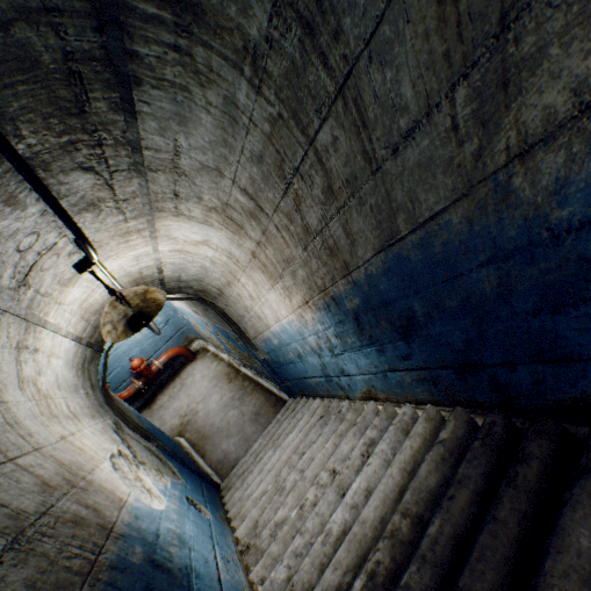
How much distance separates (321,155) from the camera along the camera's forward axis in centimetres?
153

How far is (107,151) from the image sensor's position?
5.28 ft

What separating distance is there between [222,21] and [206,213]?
4.48ft

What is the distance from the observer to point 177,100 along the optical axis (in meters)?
1.45

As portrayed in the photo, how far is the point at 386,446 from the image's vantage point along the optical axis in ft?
9.12

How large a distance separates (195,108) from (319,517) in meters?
2.81

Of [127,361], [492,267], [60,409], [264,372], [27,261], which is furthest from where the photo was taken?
[127,361]

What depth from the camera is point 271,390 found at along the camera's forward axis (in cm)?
668

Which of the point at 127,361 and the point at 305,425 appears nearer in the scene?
the point at 305,425

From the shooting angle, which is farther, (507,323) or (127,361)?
(127,361)

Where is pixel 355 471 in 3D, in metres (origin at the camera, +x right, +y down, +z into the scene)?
(0.49, 1.39, 2.93)

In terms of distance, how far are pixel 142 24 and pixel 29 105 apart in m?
0.44

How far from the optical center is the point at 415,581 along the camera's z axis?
1718mm

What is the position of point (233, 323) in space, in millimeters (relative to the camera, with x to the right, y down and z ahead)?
(-790, 363, 4966)

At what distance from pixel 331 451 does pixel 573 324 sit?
107 inches

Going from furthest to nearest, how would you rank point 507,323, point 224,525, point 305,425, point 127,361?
point 127,361 > point 305,425 > point 224,525 > point 507,323

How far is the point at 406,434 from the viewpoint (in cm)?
277

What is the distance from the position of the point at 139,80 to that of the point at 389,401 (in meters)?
2.87

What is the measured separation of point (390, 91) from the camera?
1.12 metres

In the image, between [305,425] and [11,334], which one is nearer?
[11,334]

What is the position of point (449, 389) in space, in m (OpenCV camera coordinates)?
(0.98, 0.59, 2.29)

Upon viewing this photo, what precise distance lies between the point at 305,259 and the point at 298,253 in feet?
0.19

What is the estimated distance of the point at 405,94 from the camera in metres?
1.09
